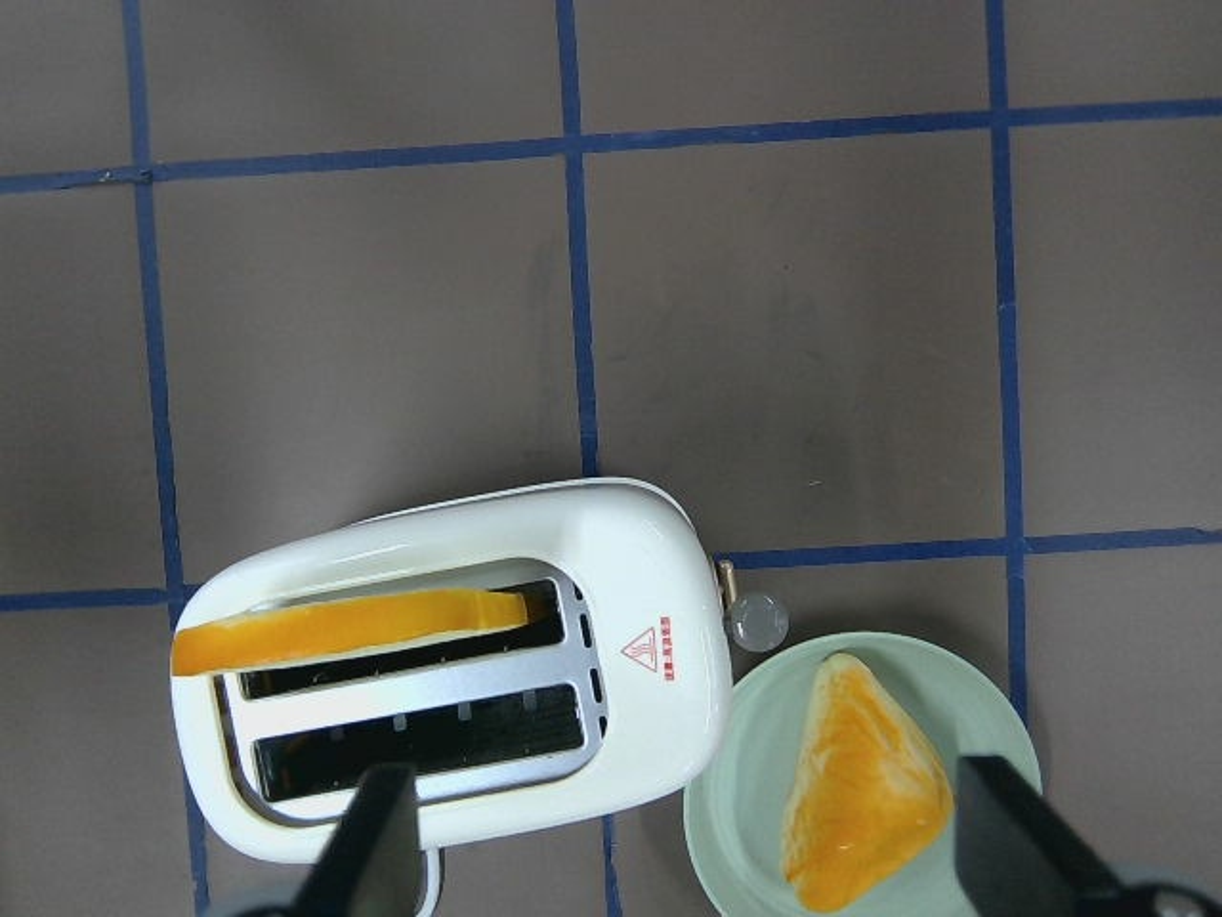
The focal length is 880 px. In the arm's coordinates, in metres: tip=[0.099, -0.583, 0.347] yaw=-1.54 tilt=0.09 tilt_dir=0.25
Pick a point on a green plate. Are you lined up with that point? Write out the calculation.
Green plate: at (736, 801)
Going straight down, the gripper lands at: (657, 606)
Gap right in the picture ≈ 0.048 m
Gap up in the picture ≈ -0.145 m
Picture right, in the arm's axes = (cos(yaw), sin(yaw)) = (cos(-1.54), sin(-1.54)) = (0.031, -1.000)
Picture up, in the arm's axes = (-sin(yaw), cos(yaw)) = (1.000, 0.031)
Move = gap right * picture right + gap up * picture up = 0.048 * (0.031, -1.000) + (-0.145) * (1.000, 0.031) = (-0.144, -0.052) m
New position = tip + move = (0.099, -0.583) + (-0.144, -0.052) = (-0.045, -0.635) m
Distance to move = sqrt((-0.144)^2 + (-0.052)^2) = 0.153 m
Lined up (within 0.02 m)? 0.153 >= 0.02, so no
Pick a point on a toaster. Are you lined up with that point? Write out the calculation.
Toaster: at (587, 711)
Going straight down, the gripper lands at: (657, 606)
Gap right in the picture ≈ -0.028 m
Gap up in the picture ≈ -0.042 m
Picture right, in the arm's axes = (cos(yaw), sin(yaw)) = (cos(-1.54), sin(-1.54)) = (0.031, -1.000)
Picture up, in the arm's axes = (-sin(yaw), cos(yaw)) = (1.000, 0.031)
Move = gap right * picture right + gap up * picture up = -0.028 * (0.031, -1.000) + (-0.042) * (1.000, 0.031) = (-0.043, 0.027) m
New position = tip + move = (0.099, -0.583) + (-0.043, 0.027) = (0.056, -0.556) m
Distance to move = sqrt((-0.043)^2 + 0.027^2) = 0.051 m
Lined up (within 0.02 m)? 0.051 >= 0.02, so no
